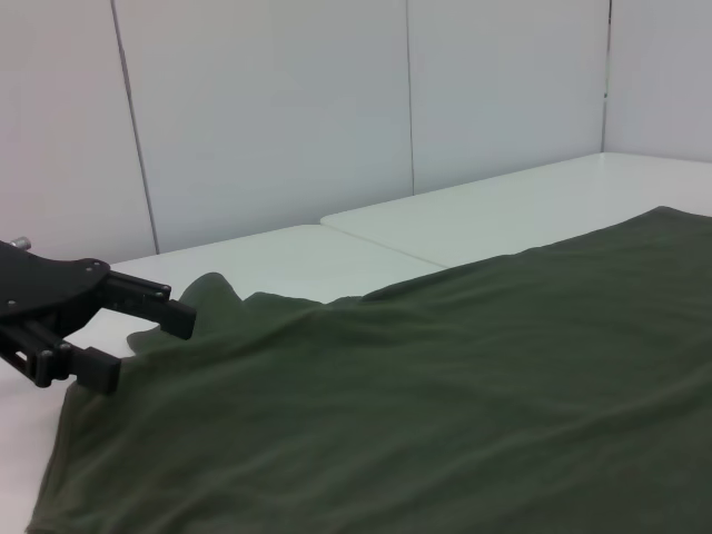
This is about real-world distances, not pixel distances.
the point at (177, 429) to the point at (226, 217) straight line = 48.7cm.
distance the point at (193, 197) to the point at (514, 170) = 52.6cm.
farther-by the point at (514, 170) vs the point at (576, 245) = 38.3cm.
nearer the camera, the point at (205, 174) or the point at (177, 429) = The point at (177, 429).
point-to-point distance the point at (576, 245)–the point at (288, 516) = 48.3cm.
